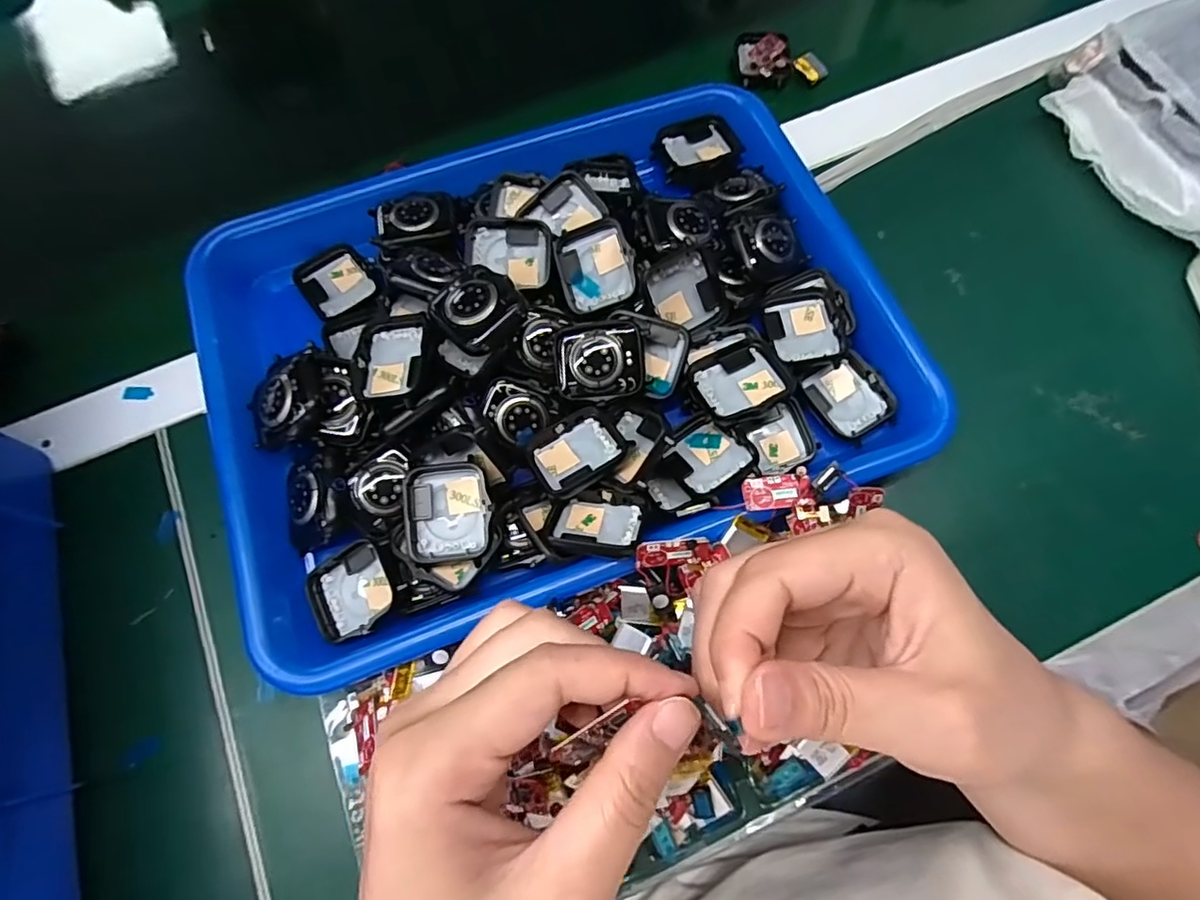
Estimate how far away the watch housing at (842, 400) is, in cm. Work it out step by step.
Edge pixels: (823, 366), (865, 434)
True size ≈ 4.0 cm
Apparent size = √((865 − 823)² + (434 − 366)²) = 80 px
Focal length ≈ 580 px
Depth = focal length × true size / apparent size = 580 × 4.0 / 80 = 29.0 cm
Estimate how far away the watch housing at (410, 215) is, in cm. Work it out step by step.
Edge pixels: (375, 223), (458, 216)
True size ≈ 4.4 cm
Apparent size = √((458 − 375)² + (223 − 216)²) = 83 px
Depth = focal length × true size / apparent size = 580 × 4.4 / 83 = 30.7 cm
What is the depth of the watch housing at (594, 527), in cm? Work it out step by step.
Edge pixels: (546, 525), (639, 536)
True size ≈ 4.0 cm
Apparent size = √((639 − 546)² + (536 − 525)²) = 94 px
Depth = focal length × true size / apparent size = 580 × 4.0 / 94 = 24.7 cm
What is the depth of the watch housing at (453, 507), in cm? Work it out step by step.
Edge pixels: (448, 463), (448, 563)
True size ≈ 4.4 cm
Apparent size = 563 − 463 = 100 px
Depth = focal length × true size / apparent size = 580 × 4.4 / 100 = 25.5 cm
